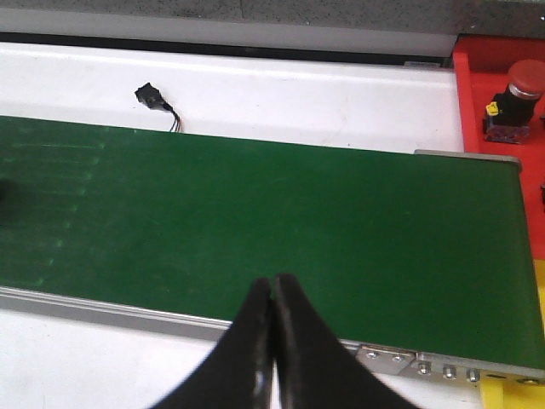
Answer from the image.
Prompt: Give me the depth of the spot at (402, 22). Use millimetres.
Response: About 413 mm.

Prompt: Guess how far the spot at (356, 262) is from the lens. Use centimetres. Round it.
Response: About 28 cm.

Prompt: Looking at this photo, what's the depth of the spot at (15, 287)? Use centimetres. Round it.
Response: About 29 cm.

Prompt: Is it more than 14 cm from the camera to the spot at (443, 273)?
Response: Yes.

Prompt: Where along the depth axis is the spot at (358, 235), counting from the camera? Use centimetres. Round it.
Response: About 29 cm.

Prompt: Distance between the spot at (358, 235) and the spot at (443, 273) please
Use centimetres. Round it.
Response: About 6 cm.

